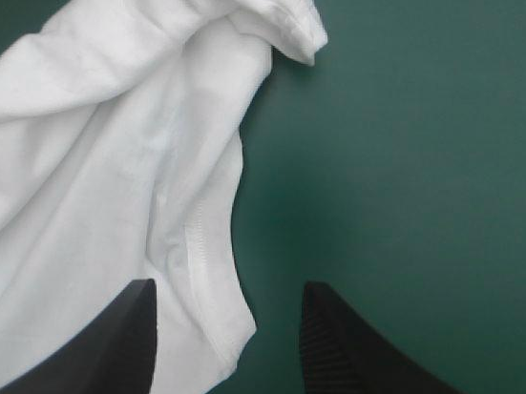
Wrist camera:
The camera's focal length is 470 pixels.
Is it a move to the right to line the TCP up with the white T-shirt near (78, 175)? True or false?

False

